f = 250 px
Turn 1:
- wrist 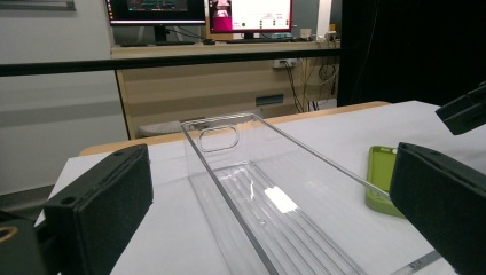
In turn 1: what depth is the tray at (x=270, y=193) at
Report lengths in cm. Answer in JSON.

{"value_cm": 28.9}

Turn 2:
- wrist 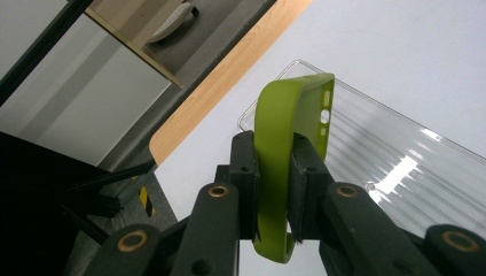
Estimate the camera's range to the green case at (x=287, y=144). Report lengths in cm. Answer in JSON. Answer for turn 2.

{"value_cm": 8.9}

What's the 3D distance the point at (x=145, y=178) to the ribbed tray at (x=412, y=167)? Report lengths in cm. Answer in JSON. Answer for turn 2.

{"value_cm": 132.3}

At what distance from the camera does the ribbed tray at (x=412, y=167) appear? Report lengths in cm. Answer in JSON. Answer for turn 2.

{"value_cm": 23.9}

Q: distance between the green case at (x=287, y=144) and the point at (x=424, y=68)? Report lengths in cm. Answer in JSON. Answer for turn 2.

{"value_cm": 27.1}

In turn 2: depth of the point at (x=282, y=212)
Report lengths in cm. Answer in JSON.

{"value_cm": 9.4}

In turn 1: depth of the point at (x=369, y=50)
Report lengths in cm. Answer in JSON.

{"value_cm": 139.3}

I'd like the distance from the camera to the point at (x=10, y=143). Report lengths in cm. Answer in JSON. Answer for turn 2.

{"value_cm": 93.4}

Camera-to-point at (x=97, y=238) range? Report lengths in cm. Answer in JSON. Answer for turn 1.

{"value_cm": 6.1}

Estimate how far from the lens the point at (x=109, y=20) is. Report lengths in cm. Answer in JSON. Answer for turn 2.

{"value_cm": 113.0}

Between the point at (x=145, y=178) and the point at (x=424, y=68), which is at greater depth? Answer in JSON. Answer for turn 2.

{"value": "point at (x=145, y=178)"}

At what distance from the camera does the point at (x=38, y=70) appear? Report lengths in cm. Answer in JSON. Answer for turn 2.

{"value_cm": 106.8}

